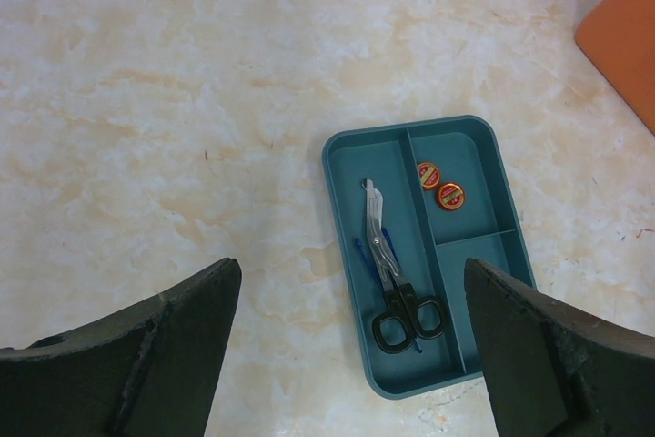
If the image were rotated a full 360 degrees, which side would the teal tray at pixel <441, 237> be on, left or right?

right

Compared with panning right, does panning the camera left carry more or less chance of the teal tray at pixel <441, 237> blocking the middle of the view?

less

